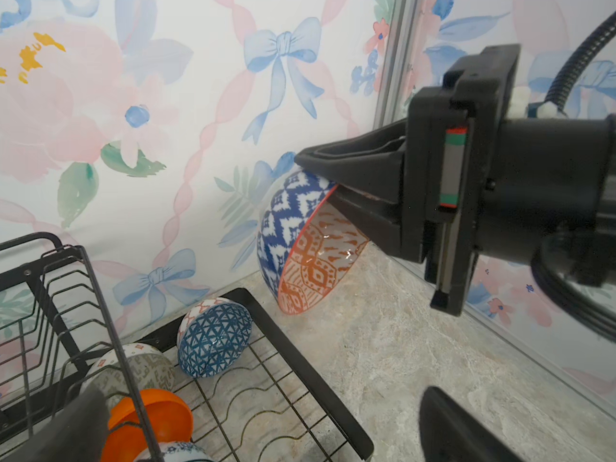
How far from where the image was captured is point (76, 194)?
389 mm

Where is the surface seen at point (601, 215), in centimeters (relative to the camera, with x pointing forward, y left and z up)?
(12.0, -9.4, 0.5)

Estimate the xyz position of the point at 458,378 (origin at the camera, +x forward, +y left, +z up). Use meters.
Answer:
(0.528, -0.218, -0.206)

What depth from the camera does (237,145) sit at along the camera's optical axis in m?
0.517

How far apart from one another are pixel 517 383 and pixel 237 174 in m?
0.523

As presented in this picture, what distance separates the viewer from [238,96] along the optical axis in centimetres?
47.9

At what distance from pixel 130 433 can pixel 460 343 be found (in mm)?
503

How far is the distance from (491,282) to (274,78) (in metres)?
0.526

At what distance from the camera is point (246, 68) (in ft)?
1.529

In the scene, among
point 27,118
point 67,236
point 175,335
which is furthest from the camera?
point 175,335

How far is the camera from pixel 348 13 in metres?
0.538

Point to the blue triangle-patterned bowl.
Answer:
(214, 338)

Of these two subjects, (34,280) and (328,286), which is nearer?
(328,286)

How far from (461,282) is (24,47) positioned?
44.0cm

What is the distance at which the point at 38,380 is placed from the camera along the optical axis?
461mm

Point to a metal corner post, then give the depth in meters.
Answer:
(403,24), 0.593 meters

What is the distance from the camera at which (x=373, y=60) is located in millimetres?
622

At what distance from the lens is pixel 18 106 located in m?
0.311
